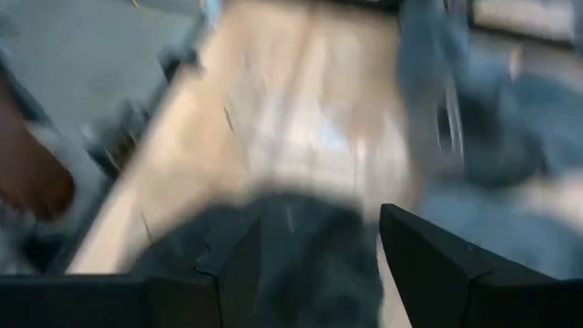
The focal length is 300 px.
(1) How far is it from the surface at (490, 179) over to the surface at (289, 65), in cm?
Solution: 33.1 cm
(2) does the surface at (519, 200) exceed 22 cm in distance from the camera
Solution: Yep
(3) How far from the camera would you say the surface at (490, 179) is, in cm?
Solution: 36.9 cm
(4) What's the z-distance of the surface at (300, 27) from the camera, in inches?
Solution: 20.6 in
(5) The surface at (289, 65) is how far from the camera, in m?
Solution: 0.476 m
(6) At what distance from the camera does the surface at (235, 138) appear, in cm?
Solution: 39.8 cm
